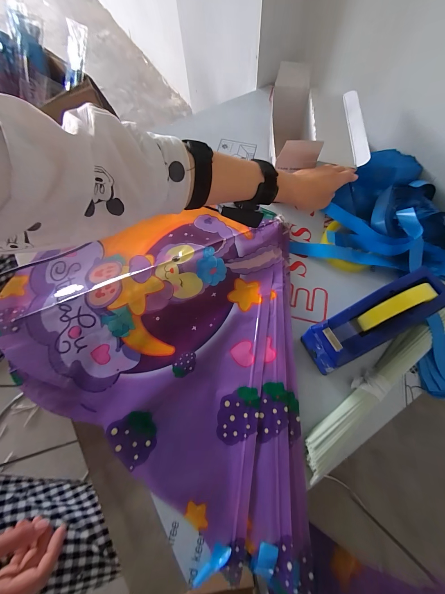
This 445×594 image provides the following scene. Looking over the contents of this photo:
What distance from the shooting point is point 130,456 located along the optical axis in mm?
358

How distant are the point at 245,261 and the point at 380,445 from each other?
855 mm

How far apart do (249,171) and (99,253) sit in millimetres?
342

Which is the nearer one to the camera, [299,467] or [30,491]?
[299,467]

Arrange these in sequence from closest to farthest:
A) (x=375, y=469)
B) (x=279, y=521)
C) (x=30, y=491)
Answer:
(x=279, y=521)
(x=30, y=491)
(x=375, y=469)

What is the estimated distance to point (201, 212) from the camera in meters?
0.493

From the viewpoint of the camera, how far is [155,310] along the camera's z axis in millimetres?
427

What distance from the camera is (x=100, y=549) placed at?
0.338m

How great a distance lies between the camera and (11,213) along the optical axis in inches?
7.36

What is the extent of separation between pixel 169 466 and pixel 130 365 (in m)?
0.159

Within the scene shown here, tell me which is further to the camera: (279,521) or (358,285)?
(358,285)

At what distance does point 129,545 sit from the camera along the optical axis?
33.8 cm

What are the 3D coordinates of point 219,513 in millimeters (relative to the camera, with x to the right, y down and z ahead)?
(-1, 288, 321)

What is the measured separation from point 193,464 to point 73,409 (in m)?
0.198

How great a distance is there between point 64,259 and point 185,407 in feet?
1.174

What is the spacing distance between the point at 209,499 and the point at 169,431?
0.103 m

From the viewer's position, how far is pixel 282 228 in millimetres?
463

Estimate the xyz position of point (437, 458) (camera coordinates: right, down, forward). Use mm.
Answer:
(675, 503, 682)

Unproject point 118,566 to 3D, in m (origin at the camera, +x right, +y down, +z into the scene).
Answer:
(-0.136, 0.361, 0.338)

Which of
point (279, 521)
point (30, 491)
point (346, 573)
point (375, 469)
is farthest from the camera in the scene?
point (375, 469)

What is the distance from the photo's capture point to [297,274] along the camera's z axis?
44.7 centimetres

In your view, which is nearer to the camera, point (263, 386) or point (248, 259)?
point (263, 386)

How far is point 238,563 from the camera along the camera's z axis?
0.305 metres
